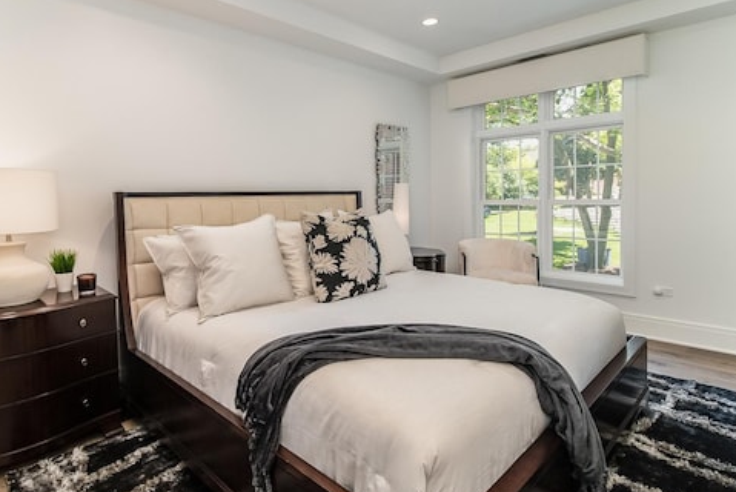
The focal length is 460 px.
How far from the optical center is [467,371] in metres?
1.58

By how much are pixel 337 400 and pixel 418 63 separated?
144 inches

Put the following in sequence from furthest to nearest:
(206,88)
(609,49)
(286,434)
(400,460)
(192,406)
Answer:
1. (609,49)
2. (206,88)
3. (192,406)
4. (286,434)
5. (400,460)

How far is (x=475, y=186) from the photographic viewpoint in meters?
4.96

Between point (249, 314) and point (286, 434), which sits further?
point (249, 314)

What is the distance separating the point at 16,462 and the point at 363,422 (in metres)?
1.75

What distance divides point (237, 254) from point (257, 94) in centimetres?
158

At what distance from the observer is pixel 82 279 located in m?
2.34

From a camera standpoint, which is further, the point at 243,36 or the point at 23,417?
the point at 243,36

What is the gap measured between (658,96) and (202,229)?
3.64m

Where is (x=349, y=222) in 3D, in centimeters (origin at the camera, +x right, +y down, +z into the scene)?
(-12, -15, 281)

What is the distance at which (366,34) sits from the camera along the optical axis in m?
3.75

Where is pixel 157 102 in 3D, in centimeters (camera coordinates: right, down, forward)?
(-136, -93, 285)

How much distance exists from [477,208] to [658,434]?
2888 millimetres

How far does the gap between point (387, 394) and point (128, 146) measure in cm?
229

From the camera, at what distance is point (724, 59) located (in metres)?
3.46

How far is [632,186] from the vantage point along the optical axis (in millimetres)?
3955

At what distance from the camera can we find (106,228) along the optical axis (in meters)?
2.69

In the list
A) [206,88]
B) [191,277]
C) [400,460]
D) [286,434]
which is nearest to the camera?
[400,460]

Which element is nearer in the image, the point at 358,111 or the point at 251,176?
the point at 251,176

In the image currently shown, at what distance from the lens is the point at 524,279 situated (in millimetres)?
3688

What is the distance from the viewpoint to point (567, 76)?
3999mm

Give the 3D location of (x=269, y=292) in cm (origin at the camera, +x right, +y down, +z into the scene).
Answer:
(-53, 25, 244)
